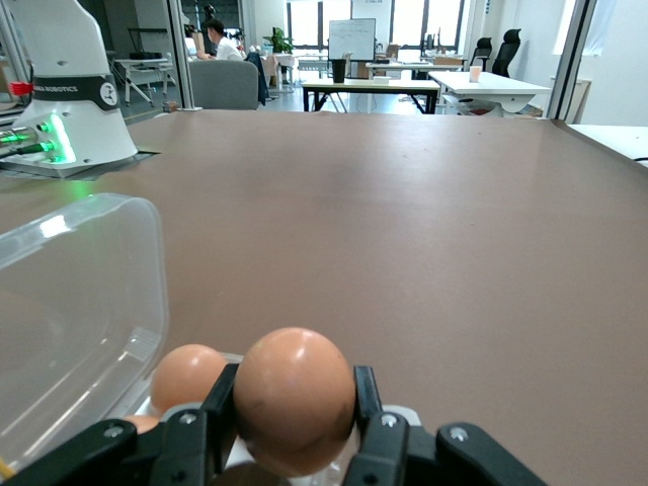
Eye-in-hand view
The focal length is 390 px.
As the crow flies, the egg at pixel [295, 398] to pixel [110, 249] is 0.161 meters.
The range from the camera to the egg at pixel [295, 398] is 0.122 meters.
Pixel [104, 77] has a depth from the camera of 0.637 meters.
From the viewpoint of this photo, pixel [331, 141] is 0.869 meters away.
